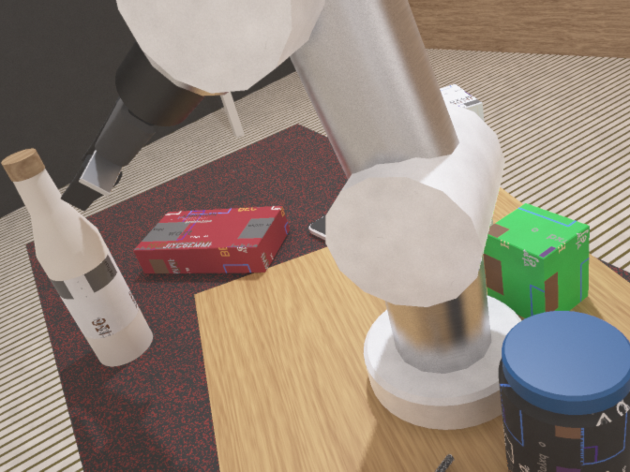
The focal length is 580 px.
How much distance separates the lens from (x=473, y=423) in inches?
16.97

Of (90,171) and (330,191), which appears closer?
(90,171)

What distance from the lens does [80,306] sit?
562 millimetres

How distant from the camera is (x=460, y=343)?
42.6 cm

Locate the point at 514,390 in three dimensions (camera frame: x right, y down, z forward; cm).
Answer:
(11.6, 8.9, 33.2)

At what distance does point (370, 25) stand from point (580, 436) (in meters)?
0.25

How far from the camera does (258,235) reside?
2.227 feet

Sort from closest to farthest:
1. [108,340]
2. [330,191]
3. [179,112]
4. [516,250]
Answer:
[179,112], [516,250], [108,340], [330,191]

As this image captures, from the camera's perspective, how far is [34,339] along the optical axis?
2004mm

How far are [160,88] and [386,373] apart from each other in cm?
27.0

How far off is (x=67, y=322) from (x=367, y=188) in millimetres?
496

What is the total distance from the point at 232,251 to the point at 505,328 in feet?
1.09

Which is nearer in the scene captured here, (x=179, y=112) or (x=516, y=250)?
(x=179, y=112)

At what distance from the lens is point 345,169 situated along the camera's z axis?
15.01 inches

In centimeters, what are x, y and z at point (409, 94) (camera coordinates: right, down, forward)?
(5.5, -8.3, 33.6)

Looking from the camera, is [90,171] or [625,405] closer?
[625,405]

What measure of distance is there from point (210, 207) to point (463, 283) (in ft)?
1.85

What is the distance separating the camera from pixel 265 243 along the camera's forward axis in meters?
0.68

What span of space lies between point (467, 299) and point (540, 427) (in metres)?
0.11

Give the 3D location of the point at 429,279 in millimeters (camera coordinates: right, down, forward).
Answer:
(74, 28, 370)

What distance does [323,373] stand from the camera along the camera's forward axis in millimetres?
521

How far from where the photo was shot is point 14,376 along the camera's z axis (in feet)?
6.09

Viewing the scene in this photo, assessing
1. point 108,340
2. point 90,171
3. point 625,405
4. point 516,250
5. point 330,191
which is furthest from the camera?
point 330,191
